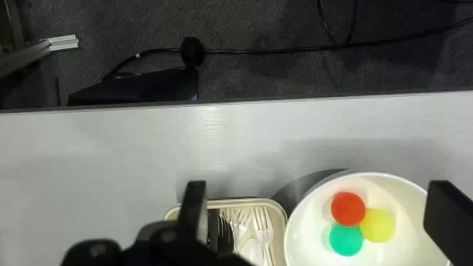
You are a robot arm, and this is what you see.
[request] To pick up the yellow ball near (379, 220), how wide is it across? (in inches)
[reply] Approximately 1.6in.
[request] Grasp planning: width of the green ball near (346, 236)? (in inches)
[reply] Approximately 1.5in.
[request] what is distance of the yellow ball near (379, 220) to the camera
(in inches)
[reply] Approximately 18.7in.
